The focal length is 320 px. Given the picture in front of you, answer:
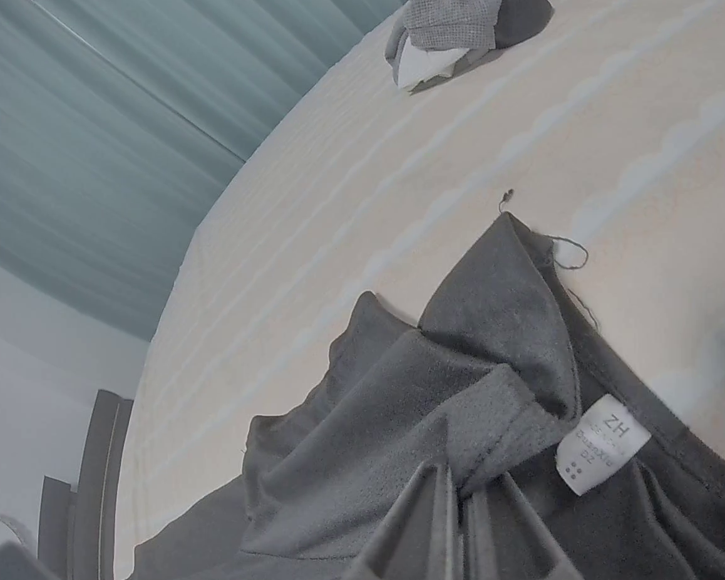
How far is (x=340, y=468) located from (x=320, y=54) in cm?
153.0

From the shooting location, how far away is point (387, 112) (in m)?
0.348

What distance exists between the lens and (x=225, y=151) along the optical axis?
4.852 feet

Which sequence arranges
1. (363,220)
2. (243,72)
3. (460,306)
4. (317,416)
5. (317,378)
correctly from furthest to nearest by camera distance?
(243,72) → (363,220) → (317,378) → (317,416) → (460,306)

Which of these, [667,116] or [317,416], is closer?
[667,116]

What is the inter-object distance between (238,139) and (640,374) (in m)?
1.690

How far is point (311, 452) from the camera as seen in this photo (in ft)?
0.505

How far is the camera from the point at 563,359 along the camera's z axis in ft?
0.293

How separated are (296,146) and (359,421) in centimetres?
60.1

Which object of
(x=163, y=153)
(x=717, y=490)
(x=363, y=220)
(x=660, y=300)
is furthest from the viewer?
(x=163, y=153)

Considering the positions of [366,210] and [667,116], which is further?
[366,210]

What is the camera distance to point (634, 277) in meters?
0.090

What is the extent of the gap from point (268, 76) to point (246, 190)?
0.786 m

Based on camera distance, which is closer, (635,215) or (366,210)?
(635,215)

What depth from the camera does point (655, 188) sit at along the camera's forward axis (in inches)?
3.70

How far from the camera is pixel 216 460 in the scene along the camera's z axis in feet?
0.924

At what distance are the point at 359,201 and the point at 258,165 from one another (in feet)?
2.462

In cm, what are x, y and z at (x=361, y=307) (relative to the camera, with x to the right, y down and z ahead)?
(-0.1, 1.0, 18.9)

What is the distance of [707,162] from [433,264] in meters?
0.144

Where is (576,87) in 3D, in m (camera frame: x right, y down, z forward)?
(0.125, -0.129, 0.151)

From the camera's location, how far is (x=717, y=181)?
0.073m

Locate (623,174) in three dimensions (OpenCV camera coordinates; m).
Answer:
(0.113, -0.053, 0.108)

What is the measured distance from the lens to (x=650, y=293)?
0.274 feet
